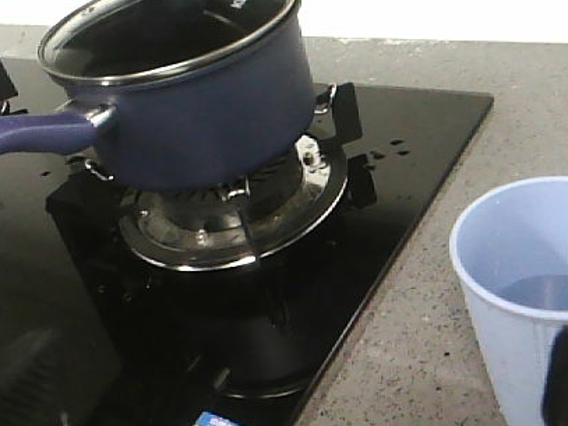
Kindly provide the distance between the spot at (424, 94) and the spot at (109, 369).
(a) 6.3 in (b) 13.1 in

(b) 13.1 in

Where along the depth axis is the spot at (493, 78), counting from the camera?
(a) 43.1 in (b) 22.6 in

(b) 22.6 in

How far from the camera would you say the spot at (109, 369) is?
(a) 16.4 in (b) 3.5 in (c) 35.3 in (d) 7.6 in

(a) 16.4 in

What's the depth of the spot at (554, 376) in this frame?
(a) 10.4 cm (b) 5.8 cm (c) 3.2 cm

(a) 10.4 cm

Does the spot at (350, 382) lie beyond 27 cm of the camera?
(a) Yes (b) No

(a) Yes

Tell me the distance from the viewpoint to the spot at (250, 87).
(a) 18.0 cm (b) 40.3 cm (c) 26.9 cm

(b) 40.3 cm

